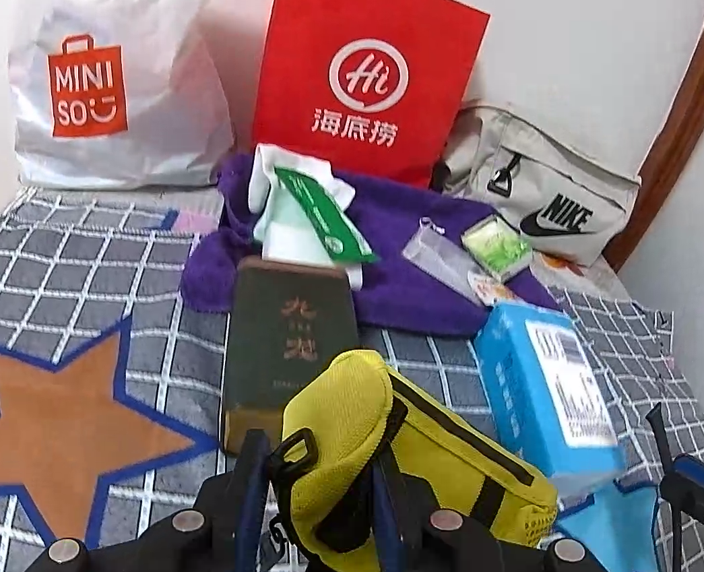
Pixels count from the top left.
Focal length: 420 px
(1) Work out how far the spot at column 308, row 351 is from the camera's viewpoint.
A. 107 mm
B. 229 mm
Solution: B
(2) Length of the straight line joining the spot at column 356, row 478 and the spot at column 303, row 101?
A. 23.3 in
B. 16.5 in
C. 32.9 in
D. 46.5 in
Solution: B
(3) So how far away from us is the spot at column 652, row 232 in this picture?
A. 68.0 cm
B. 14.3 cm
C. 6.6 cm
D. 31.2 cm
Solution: A
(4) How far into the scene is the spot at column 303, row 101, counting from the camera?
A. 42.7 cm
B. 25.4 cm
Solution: A
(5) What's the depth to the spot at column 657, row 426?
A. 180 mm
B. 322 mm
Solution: A
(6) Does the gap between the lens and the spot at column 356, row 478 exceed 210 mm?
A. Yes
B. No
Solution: B
